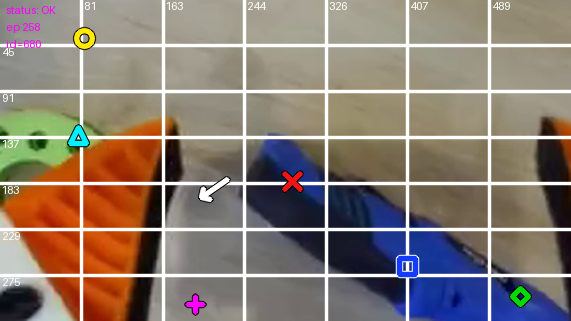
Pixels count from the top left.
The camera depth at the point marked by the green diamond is 38.0 cm.
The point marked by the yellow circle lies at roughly 40.5 cm from the camera.
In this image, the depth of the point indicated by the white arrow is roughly 40.5 cm.
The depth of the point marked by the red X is 36.2 cm.
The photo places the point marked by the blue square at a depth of 36.3 cm.
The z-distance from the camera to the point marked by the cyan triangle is 38.2 cm.
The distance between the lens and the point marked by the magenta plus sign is 40.1 cm.
